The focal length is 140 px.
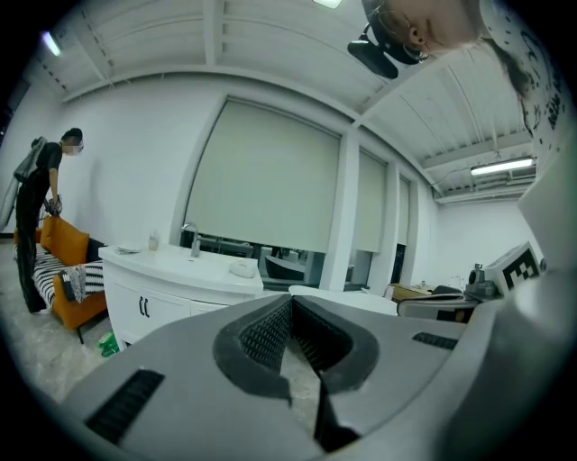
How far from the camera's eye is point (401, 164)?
186.0 cm

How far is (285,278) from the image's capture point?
1938mm

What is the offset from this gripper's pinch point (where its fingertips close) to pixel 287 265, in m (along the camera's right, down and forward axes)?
(-0.057, 0.510, 1.919)

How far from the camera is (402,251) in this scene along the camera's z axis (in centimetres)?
219.8

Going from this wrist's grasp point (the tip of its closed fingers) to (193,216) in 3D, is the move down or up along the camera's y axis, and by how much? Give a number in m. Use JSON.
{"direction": "up", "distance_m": 0.165}

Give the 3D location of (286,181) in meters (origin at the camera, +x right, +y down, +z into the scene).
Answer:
(-0.043, -0.500, 1.394)

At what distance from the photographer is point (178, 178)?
2.988 feet

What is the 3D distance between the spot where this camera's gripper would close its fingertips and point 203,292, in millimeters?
715

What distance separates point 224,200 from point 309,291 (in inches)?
46.37

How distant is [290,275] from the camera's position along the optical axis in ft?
6.460

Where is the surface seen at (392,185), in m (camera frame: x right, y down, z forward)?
(1.659, -0.707, 1.845)

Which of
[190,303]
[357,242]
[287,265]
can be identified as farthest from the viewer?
[287,265]

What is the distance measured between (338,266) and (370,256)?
1045 mm

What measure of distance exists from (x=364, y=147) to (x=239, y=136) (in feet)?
5.824

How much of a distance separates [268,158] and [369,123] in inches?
57.64

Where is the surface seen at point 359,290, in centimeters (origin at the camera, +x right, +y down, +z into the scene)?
(106.0, 95.7, 185.3)

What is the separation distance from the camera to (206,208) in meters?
1.146

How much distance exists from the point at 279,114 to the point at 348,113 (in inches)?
34.41

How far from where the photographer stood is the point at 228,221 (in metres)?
1.214

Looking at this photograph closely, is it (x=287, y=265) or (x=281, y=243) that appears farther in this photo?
(x=287, y=265)

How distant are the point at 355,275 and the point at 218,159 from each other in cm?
243.7

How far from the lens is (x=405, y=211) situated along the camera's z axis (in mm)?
2161

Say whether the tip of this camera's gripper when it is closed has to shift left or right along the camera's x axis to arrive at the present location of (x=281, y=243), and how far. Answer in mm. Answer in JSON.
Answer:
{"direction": "left", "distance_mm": 96}

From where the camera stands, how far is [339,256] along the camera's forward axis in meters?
1.426

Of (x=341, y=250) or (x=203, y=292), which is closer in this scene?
(x=203, y=292)

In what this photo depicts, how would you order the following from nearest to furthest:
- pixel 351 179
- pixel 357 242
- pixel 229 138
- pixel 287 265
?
pixel 229 138 < pixel 351 179 < pixel 357 242 < pixel 287 265
